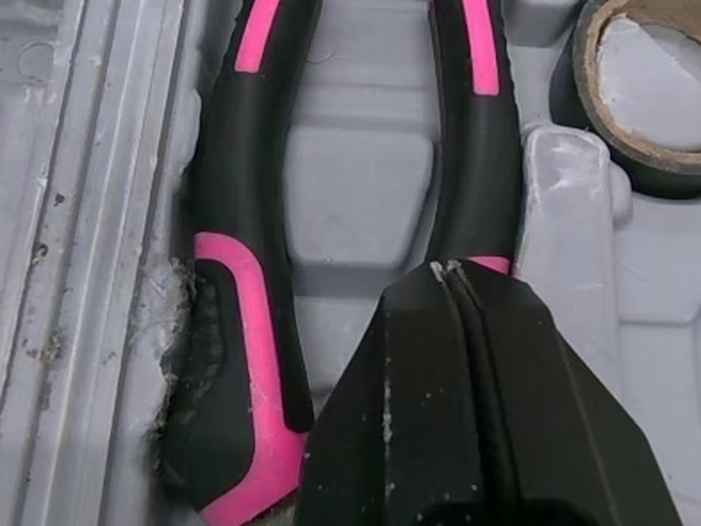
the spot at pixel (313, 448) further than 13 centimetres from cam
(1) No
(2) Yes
(1) No
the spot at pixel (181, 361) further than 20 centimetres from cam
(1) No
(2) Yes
(1) No
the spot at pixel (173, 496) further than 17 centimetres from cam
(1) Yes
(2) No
(2) No
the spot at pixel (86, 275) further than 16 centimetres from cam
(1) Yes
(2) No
(2) No
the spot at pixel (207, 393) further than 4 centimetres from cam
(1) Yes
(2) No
(1) Yes
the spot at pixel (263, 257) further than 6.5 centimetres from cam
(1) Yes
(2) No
(1) Yes
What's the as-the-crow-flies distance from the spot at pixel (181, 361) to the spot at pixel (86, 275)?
1.9 centimetres
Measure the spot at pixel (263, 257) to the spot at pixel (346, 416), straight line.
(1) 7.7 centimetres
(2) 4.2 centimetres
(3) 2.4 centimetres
(2) 4.2 centimetres
